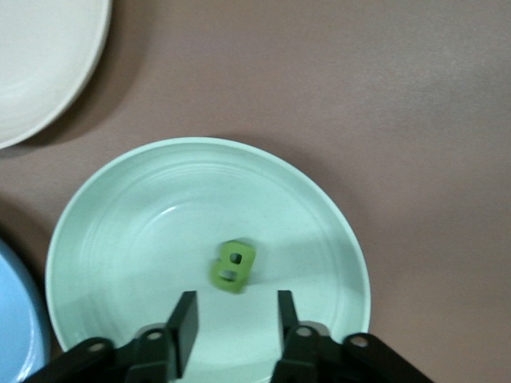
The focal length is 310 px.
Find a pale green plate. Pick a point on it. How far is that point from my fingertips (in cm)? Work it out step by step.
Where the fingertips would meet: at (236, 305), depth: about 16.4 cm
Pale green plate: at (140, 234), depth: about 21.0 cm
Forward = object depth - fingertip depth = 21.0 - 16.4 = 4.6 cm
Right of the fingertips: about -6.8 cm
Down from the fingertips: about -3.1 cm
Distance = sqrt(forward^2 + right^2 + down^2) = sqrt(4.6^2 + (-6.8)^2 + (-3.1)^2) = 8.8 cm
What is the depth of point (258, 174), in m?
0.190
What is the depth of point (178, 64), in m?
0.194
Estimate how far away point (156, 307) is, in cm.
21.8
